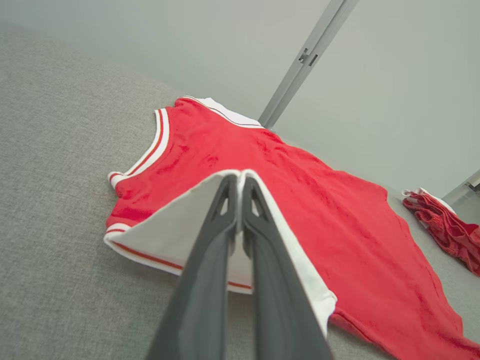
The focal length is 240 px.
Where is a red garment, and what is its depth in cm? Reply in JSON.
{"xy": [459, 236], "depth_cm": 39.3}
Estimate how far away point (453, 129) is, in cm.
85.5
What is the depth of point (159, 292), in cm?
16.0
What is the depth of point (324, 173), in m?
0.39
